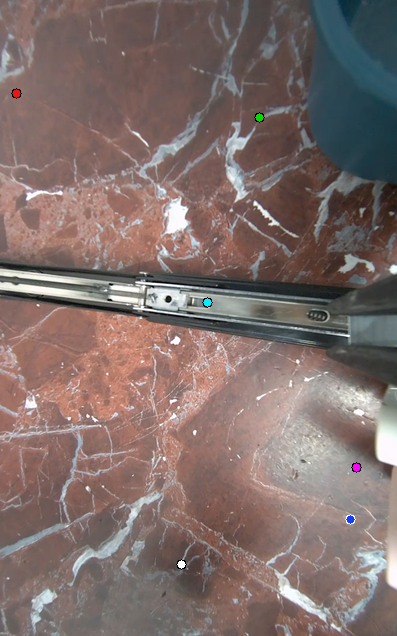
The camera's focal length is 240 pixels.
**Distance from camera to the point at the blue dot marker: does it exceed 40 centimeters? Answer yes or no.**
no

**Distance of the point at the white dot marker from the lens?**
17.1 centimeters

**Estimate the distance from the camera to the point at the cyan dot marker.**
12.5 centimeters

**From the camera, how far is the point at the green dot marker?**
14.4 centimeters

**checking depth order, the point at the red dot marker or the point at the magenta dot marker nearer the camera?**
the point at the magenta dot marker

